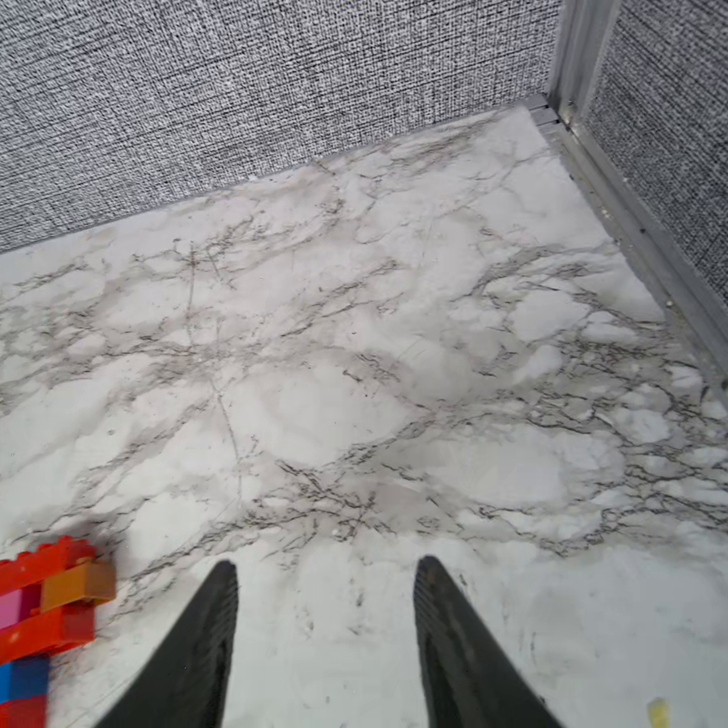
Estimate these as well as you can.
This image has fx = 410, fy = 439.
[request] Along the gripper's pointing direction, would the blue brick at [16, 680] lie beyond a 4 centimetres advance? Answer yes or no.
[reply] yes
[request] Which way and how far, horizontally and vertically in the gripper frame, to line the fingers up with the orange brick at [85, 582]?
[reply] 16.0 centimetres left and 15.6 centimetres down
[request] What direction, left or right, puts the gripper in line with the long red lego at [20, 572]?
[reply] left
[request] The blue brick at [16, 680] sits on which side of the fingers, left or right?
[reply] left
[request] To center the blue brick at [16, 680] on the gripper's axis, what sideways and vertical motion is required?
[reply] 19.3 centimetres left and 19.3 centimetres down
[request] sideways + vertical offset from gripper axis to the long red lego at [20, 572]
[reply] 21.2 centimetres left and 16.2 centimetres down
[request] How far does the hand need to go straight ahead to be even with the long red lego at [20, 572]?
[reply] 12.2 centimetres
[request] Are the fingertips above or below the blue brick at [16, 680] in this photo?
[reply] above
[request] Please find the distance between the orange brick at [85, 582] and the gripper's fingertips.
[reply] 25.0 centimetres
